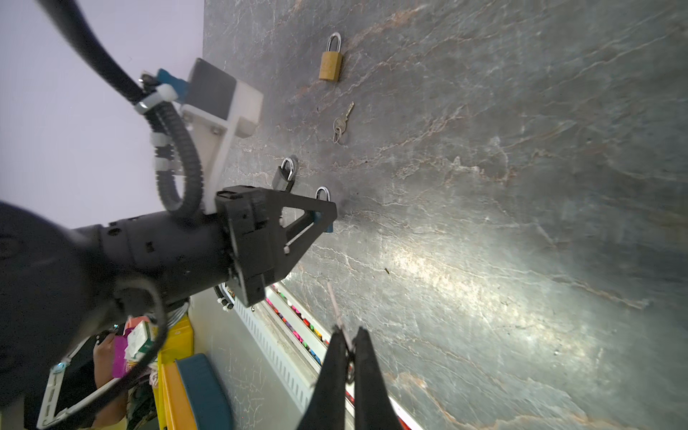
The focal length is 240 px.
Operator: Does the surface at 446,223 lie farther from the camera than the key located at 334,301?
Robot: No
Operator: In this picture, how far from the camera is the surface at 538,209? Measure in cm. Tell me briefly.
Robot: Close to 13.9 centimeters.
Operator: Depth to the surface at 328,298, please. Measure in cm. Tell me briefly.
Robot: About 27.5 centimeters.
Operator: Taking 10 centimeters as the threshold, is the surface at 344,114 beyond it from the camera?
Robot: Yes
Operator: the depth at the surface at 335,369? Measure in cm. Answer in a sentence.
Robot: I'd say 7.2 centimeters.
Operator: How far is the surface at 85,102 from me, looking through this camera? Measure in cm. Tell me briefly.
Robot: Roughly 49.7 centimeters from the viewpoint.
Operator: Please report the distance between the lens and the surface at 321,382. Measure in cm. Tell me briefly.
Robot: Looks like 6.8 centimeters.
